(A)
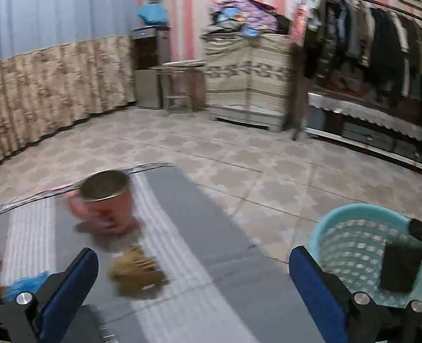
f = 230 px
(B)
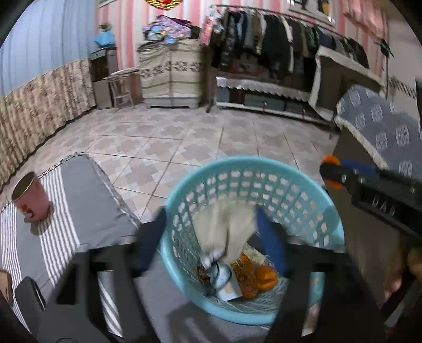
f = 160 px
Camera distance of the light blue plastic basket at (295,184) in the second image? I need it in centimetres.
26
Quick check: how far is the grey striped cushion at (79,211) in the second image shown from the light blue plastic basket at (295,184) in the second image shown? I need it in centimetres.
37
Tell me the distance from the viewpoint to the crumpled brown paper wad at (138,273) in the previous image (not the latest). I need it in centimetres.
21
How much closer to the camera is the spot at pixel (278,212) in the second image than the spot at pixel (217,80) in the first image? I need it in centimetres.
173
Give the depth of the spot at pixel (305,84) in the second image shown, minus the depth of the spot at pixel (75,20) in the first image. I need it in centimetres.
-27
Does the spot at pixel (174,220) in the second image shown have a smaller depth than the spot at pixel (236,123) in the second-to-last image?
Yes
